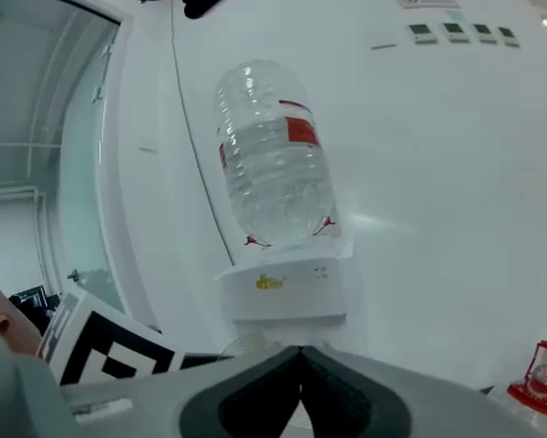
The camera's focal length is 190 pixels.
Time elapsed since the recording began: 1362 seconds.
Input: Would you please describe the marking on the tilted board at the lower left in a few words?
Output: Black and white blocky squares
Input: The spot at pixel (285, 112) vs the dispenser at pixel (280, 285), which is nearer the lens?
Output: The dispenser at pixel (280, 285).
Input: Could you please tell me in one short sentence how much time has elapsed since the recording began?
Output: 1362 seconds have elapsed since the recording began.
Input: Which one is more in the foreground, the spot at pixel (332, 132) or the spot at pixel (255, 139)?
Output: The spot at pixel (255, 139).
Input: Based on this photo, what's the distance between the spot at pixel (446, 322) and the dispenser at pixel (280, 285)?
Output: 580 mm.
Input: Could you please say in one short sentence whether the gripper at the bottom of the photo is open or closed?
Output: The gripper looks closed, with its fingertips meeting.
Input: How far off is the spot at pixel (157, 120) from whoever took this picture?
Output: 889 mm.
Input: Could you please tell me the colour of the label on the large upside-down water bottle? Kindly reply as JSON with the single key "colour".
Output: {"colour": "red"}
